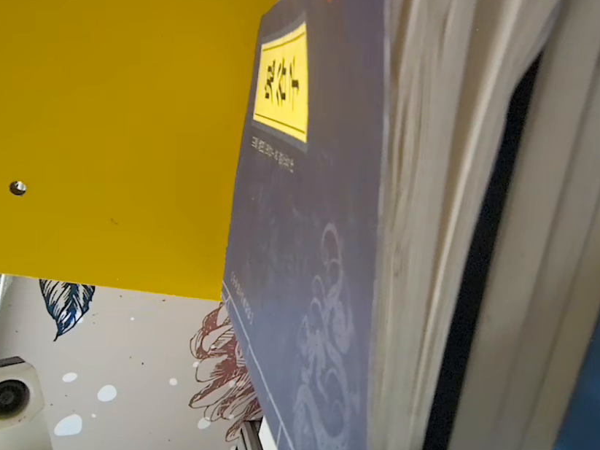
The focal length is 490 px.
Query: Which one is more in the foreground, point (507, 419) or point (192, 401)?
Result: point (507, 419)
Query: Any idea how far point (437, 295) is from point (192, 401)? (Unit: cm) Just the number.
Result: 74.0
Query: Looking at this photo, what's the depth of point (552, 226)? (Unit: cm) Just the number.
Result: 8.5
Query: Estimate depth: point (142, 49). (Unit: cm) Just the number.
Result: 23.2
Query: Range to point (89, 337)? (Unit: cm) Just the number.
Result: 69.2
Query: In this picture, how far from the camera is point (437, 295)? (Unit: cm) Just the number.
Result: 7.6
